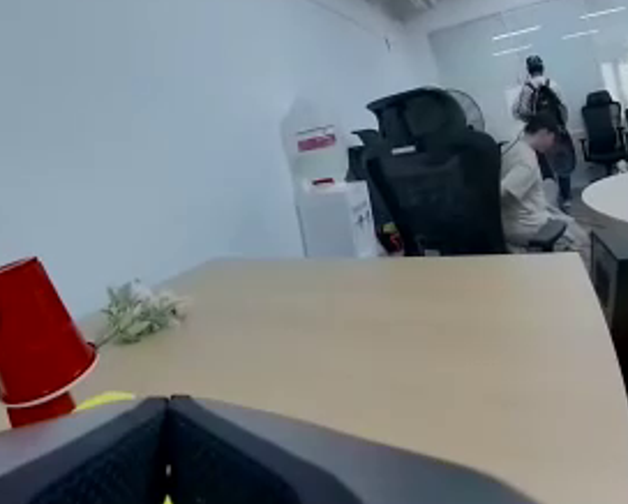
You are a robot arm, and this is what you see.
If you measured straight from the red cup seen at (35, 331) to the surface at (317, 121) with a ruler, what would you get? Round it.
1.7 metres
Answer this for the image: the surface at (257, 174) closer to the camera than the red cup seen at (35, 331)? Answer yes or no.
no
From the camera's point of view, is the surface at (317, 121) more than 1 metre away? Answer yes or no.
yes
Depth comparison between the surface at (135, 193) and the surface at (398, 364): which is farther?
the surface at (135, 193)
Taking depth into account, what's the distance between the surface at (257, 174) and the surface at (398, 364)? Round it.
1.3 metres
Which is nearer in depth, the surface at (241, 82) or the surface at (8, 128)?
the surface at (8, 128)
